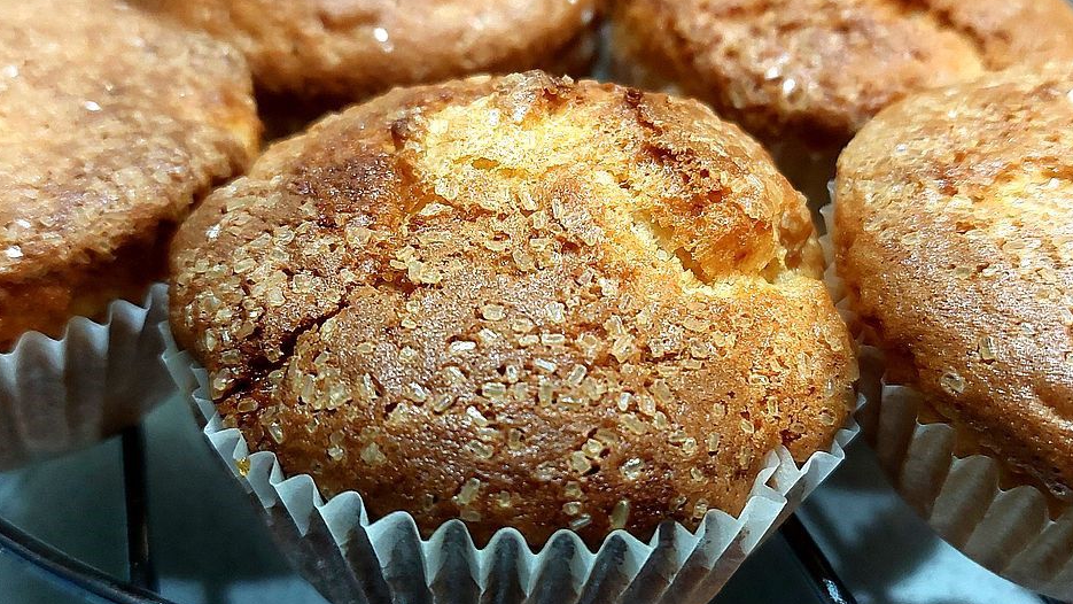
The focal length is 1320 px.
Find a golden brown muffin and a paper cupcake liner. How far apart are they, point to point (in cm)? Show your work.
Golden brown muffin: at (516, 310), depth ≈ 12.6 cm
Paper cupcake liner: at (505, 570), depth ≈ 12.8 cm
Difference in the image plane ≈ 2.5 cm
Depth difference = 12.8 - 12.6 = 0.2 cm
Total distance = sqrt(difference in the image plane^2 + depth difference^2) = sqrt(2.5^2 + 0.2^2) = 2.5 cm
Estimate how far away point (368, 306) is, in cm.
12.9
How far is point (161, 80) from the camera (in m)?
0.160
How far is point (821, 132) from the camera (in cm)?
17.1
